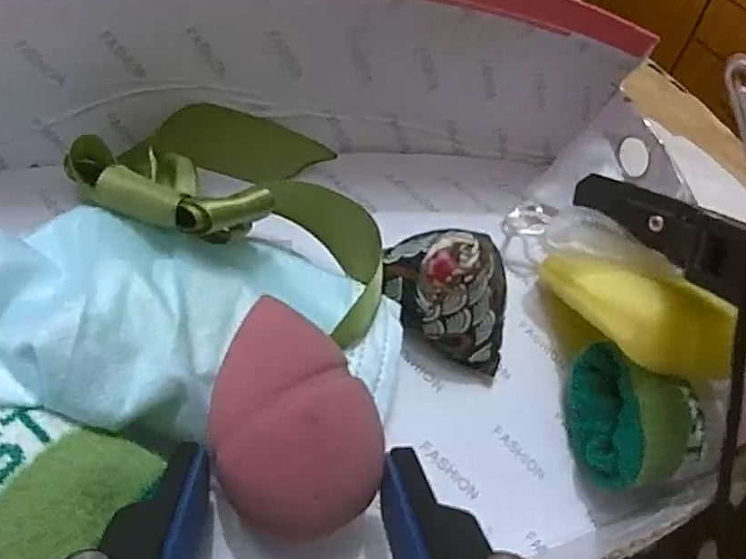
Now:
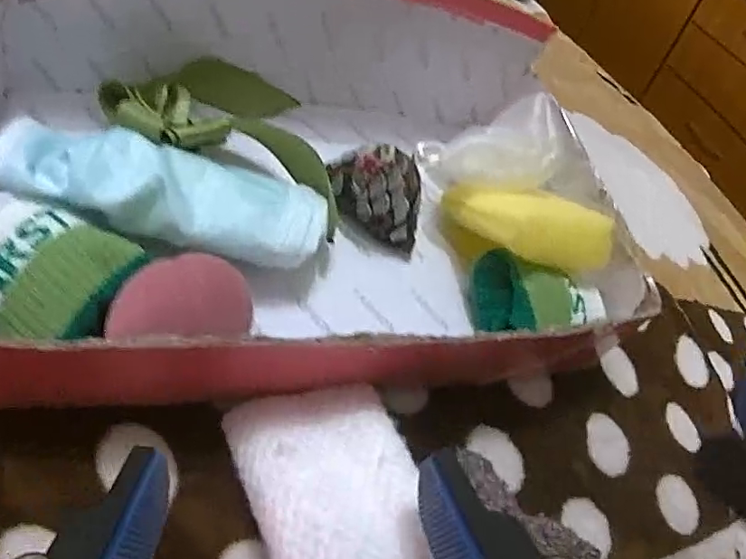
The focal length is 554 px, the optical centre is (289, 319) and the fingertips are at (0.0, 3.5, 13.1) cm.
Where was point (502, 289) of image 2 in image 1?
[606, 397]
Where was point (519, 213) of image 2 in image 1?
[630, 305]
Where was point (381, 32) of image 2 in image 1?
[430, 51]
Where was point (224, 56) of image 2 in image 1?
[222, 101]
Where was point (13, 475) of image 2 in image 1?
out of view
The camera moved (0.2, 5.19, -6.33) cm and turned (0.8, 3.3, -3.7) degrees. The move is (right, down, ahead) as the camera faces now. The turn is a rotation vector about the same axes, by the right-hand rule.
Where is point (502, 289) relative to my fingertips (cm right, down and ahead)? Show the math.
Same point in image 1: (606, 397)
Lens distortion: too large to triangulate
Depth: about 21.5 cm
Right of the camera: about 8.7 cm
Down from the camera: about -1.2 cm
Offset = (right, down, depth) - fingertips = (8.7, -1.2, 21.5) - (0.0, 3.5, 13.1) = (8.7, -4.7, 8.4) cm
Would the fingertips close on that exact spot? no
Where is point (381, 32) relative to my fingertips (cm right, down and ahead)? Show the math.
Same point in image 1: (430, 51)
Lens distortion: too large to triangulate
Depth: about 24.2 cm
Right of the camera: about 4.5 cm
Down from the camera: about -14.0 cm
Offset = (right, down, depth) - fingertips = (4.5, -14.0, 24.2) - (0.0, 3.5, 13.1) = (4.5, -17.5, 11.1) cm
Would the fingertips close on that exact spot? no
